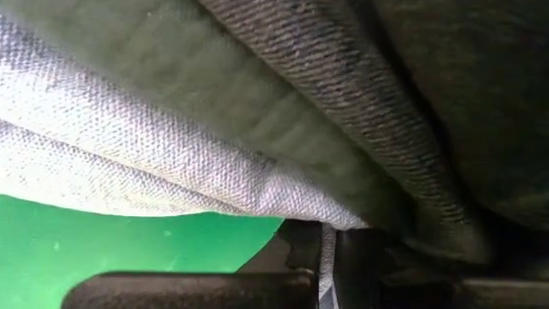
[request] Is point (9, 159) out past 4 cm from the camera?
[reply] Yes
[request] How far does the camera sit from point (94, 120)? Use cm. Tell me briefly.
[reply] In camera coordinates, point (94, 120) has a depth of 7.3 cm.
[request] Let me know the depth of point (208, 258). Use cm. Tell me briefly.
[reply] The photo places point (208, 258) at a depth of 18.8 cm.
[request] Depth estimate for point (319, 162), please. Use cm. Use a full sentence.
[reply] From the viewpoint of this photo, point (319, 162) is 7.1 cm away.
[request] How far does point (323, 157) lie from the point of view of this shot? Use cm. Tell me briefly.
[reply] The distance between the lens and point (323, 157) is 7.1 cm.
